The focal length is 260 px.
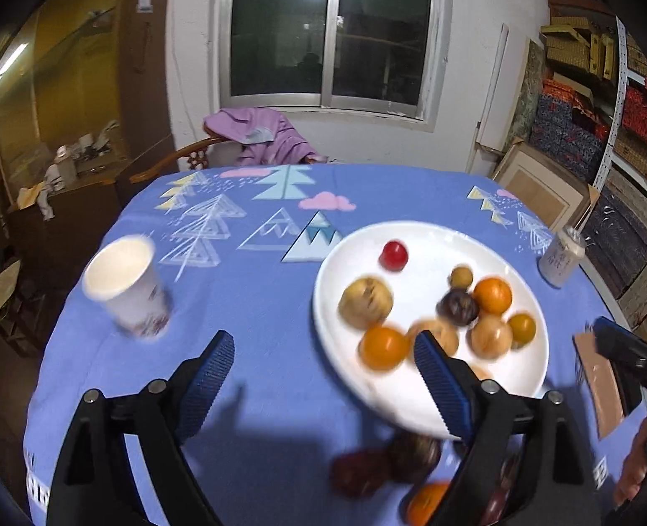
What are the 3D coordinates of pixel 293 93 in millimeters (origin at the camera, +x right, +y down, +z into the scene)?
(-154, -889, 1137)

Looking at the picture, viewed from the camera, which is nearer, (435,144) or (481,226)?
(481,226)

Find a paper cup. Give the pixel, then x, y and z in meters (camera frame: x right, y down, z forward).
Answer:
[127, 288], at (-0.149, 0.019, 0.153)

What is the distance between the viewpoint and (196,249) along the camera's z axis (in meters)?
0.306

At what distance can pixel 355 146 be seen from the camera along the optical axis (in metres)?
1.251

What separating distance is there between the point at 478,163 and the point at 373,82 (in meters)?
0.785

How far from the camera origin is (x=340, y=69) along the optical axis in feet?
3.450

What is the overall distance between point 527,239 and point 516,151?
3.856ft

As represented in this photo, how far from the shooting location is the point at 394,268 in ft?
0.909

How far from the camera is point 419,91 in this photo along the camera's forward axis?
1126mm

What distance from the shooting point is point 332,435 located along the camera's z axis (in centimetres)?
16.4

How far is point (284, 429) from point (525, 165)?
157.4cm

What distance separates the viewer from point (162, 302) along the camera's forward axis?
0.204 metres

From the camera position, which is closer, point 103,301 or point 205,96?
point 103,301

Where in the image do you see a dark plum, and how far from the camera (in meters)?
(458,308), 0.225 meters

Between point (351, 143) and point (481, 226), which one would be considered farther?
point (351, 143)

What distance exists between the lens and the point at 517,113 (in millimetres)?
1004

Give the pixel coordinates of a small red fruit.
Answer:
[394,254]

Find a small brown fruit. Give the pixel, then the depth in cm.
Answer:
(460, 276), 25.9 cm

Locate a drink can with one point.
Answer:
(562, 259)

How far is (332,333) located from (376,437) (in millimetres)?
93

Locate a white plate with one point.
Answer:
[411,242]

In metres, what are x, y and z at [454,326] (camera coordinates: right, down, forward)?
(0.131, 0.063, 0.228)
